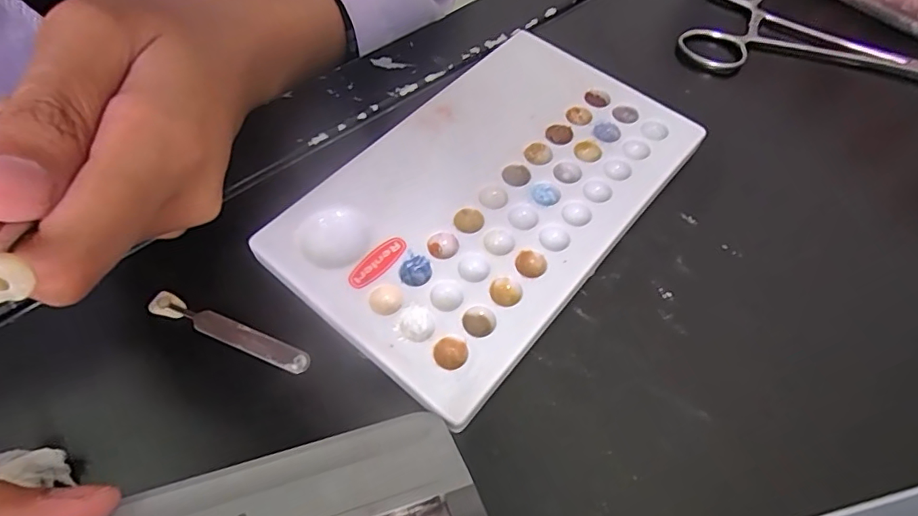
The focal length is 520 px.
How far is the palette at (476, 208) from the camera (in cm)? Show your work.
Edge pixels: (583, 62), (348, 342)
Physical span ≈ 13.6 cm
Span in the image = √((583 - 348)² + (342 - 62)²) = 366 px
Distance from the camera = focal length · physical span / span in the image = 520 · 13.6 / 366 = 19.3 cm
